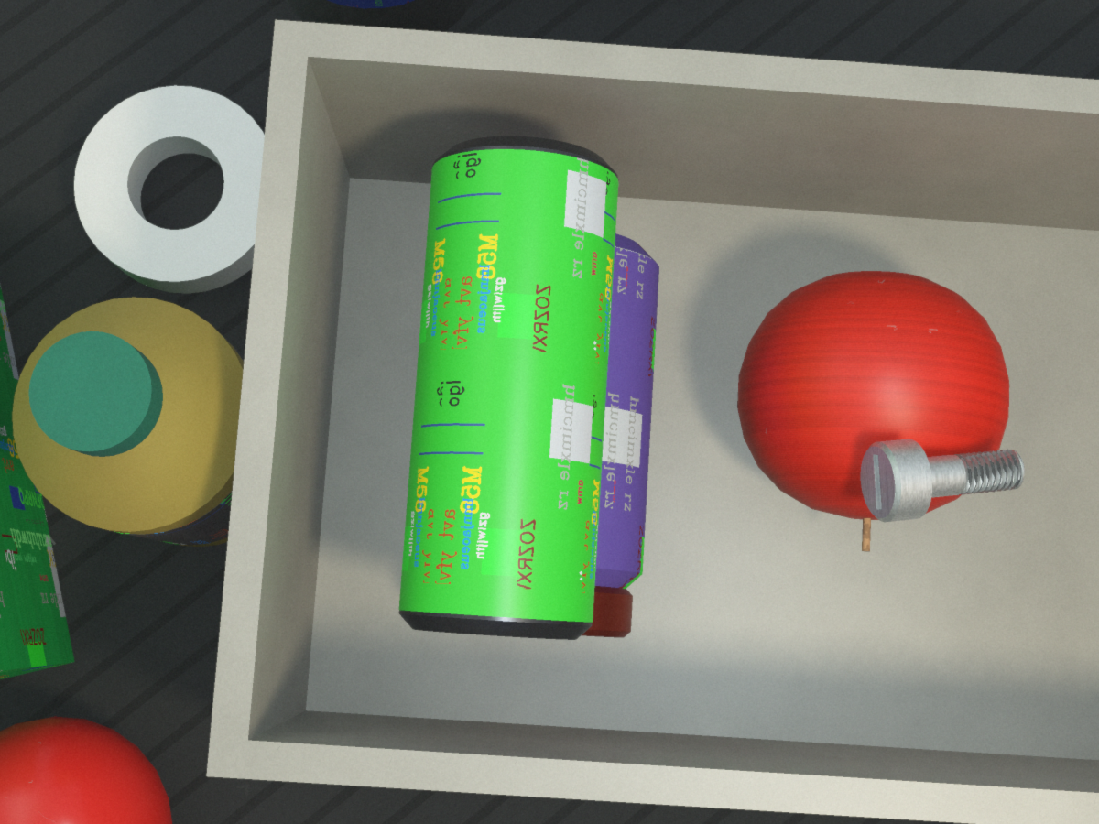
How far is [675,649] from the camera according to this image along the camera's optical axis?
512mm

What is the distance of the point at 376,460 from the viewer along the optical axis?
1.697ft

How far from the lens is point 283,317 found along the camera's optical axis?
404 millimetres

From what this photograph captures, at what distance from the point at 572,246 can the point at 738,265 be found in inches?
5.17

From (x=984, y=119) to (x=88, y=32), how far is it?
0.31m

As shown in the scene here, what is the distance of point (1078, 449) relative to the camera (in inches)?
20.68

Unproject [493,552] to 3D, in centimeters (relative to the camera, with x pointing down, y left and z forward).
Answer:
(3.6, 1.5, 39.8)

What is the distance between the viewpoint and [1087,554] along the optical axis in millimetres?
521

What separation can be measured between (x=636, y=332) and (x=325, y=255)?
10.0 cm

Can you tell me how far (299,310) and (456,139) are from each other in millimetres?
85

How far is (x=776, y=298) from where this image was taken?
52.9cm

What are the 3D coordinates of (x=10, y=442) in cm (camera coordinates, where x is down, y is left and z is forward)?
(1.0, 17.3, 49.2)

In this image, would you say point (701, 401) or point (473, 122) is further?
point (701, 401)

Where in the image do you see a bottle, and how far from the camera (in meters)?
(134, 420), 0.378 meters

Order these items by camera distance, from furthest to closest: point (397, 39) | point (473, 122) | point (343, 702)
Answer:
point (343, 702) > point (473, 122) > point (397, 39)

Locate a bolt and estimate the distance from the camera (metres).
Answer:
[921,477], 0.425 metres

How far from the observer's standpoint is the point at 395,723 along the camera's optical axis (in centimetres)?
47.5

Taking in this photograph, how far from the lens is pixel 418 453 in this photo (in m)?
0.41

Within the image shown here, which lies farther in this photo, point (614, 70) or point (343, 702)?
point (343, 702)
